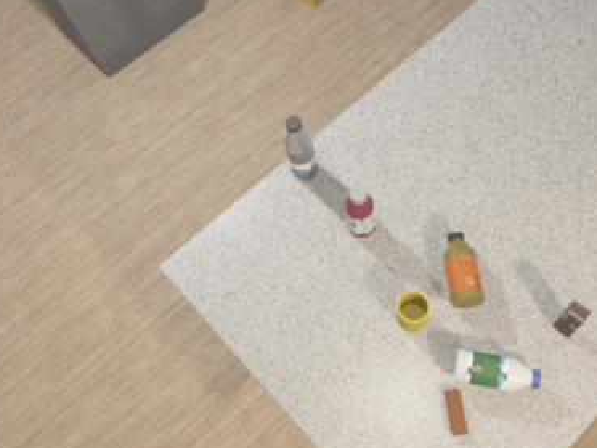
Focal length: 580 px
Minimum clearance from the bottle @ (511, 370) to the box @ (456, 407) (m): 0.010
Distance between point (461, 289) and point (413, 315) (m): 0.101
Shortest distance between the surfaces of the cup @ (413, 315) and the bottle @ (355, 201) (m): 0.151
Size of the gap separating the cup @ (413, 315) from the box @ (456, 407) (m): 0.110
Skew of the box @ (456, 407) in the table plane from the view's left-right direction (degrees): 85
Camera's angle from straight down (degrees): 28
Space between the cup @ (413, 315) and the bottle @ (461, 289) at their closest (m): 0.040
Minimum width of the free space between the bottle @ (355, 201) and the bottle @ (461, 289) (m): 0.137
